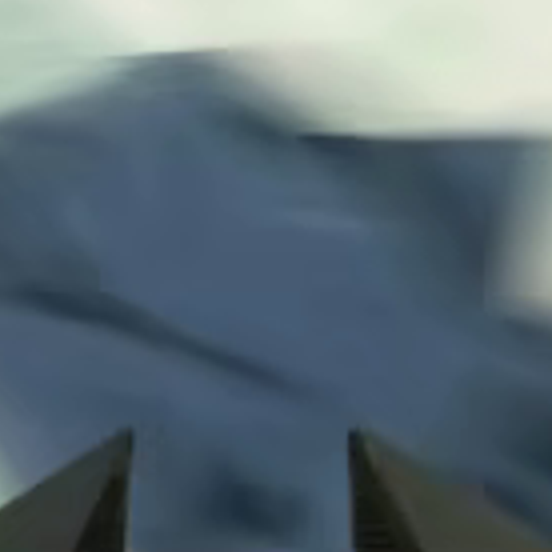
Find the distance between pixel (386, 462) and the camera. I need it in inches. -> Around 6.9 inches.
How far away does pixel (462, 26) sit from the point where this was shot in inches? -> Maybe 12.1 inches.
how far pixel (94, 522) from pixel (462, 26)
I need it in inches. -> Just about 8.6 inches.
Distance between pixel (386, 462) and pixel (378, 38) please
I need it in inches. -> Roughly 7.3 inches in a straight line.
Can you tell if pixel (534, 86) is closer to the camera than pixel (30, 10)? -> yes
